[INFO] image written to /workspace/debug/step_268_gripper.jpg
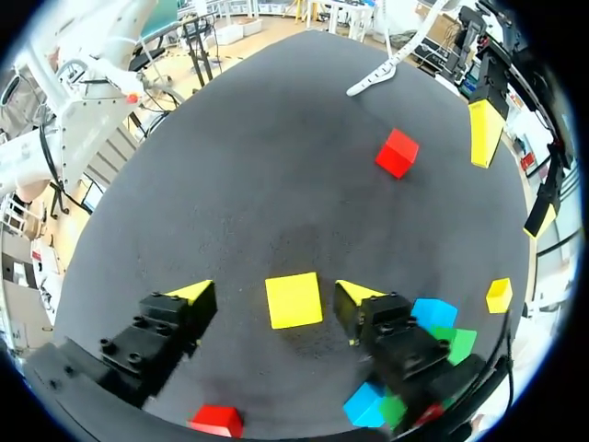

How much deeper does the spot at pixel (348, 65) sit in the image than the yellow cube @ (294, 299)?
14.1 centimeters
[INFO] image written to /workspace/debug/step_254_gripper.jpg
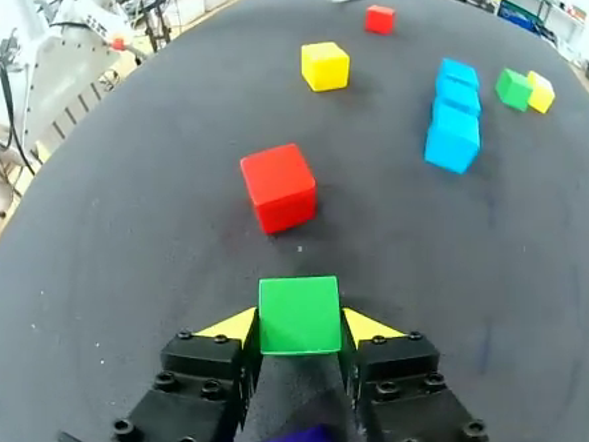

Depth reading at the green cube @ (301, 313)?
9.3 centimeters
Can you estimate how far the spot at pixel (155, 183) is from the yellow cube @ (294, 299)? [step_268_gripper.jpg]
16.8 centimeters
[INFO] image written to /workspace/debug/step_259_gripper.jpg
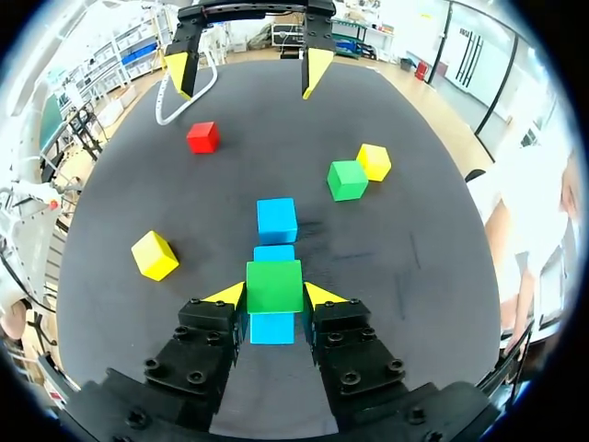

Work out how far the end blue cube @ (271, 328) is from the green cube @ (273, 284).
4.6 centimeters
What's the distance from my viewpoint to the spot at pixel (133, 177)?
21.6 centimeters
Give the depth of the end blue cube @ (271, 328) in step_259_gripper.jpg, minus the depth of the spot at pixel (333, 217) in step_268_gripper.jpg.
-3.6 centimeters
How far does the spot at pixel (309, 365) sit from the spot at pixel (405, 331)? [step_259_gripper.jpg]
9.4 centimeters
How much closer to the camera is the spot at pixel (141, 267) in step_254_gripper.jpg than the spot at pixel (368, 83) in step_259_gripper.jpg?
21.0 centimeters
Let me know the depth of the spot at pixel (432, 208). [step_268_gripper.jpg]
15.3 centimeters
